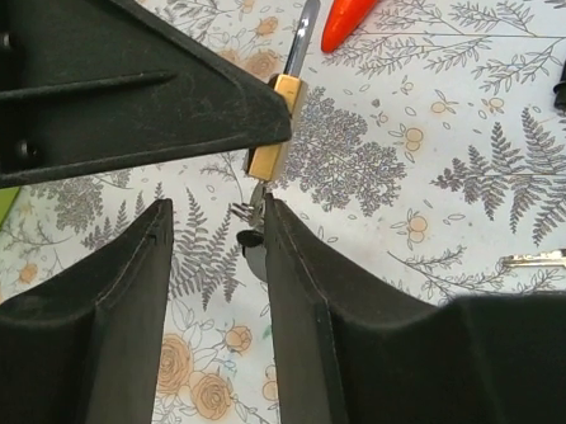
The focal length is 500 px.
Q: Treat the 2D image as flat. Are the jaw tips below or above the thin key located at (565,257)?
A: above
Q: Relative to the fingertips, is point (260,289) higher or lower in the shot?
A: lower
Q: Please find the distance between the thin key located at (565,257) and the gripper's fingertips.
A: 21.3cm
